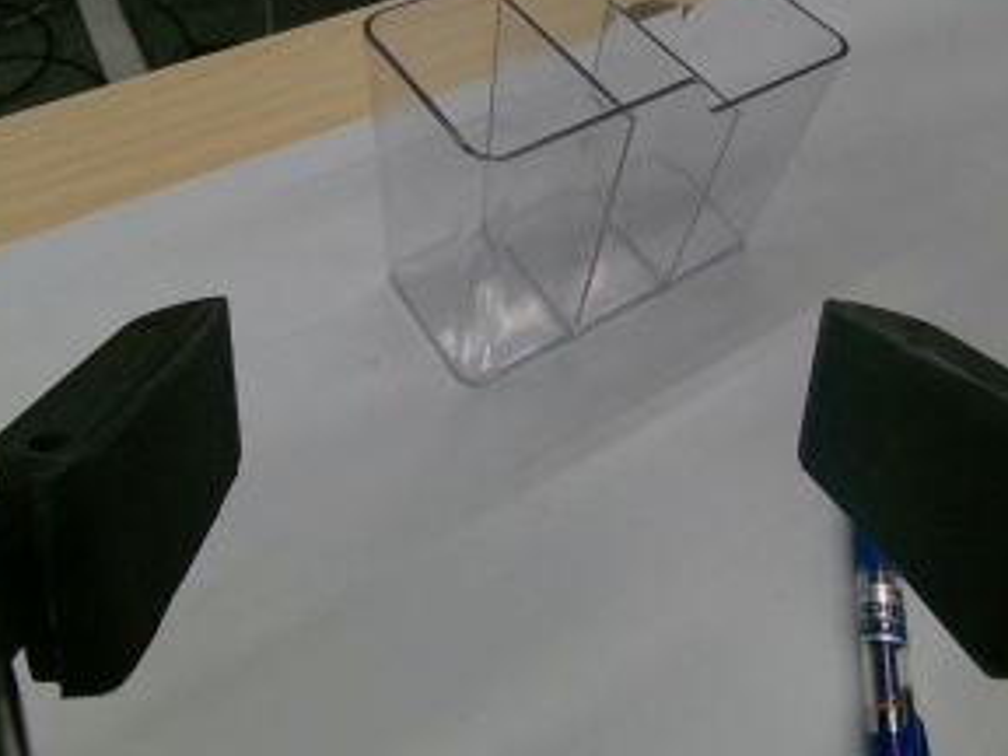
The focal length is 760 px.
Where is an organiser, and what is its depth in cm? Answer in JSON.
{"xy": [502, 61], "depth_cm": 21.9}
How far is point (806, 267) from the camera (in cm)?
28.5
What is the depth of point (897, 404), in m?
0.088
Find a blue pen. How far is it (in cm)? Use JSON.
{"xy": [890, 722], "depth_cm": 19.6}
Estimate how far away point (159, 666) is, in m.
0.201
